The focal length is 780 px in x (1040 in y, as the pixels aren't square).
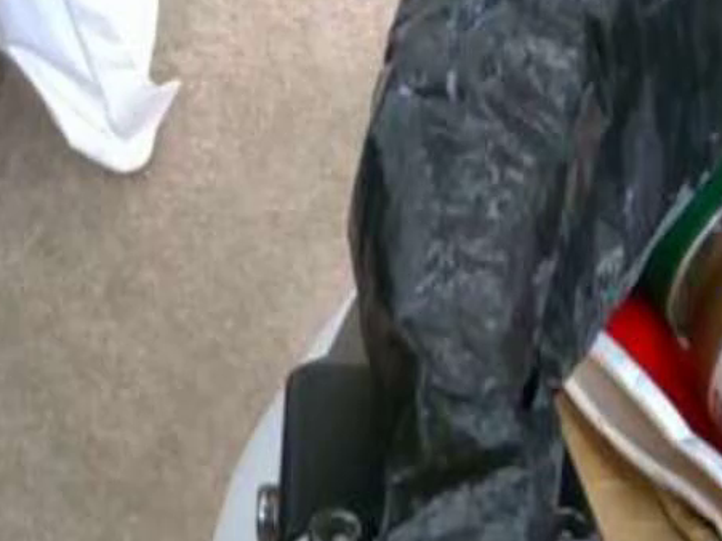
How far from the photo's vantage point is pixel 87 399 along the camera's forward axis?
431 mm

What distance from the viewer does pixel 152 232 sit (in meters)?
0.490

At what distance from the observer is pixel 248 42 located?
588 millimetres

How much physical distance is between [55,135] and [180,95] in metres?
0.088

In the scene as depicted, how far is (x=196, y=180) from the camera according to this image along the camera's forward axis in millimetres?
519

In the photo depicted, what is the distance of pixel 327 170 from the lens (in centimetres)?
55.5

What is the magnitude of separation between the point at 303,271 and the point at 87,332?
0.140 metres

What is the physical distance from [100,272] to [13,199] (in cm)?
6.4

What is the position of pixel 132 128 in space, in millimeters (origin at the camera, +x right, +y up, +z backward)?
(-139, 64, -476)

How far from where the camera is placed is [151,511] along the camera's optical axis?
415 millimetres

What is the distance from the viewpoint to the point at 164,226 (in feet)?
1.623

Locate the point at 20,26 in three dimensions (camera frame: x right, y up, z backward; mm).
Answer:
(-185, 99, -423)

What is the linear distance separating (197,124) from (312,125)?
0.083 metres

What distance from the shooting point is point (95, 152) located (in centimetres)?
48.2

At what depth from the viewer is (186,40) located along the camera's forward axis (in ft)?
1.866

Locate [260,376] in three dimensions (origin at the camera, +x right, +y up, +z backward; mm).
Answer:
(-62, -48, -470)
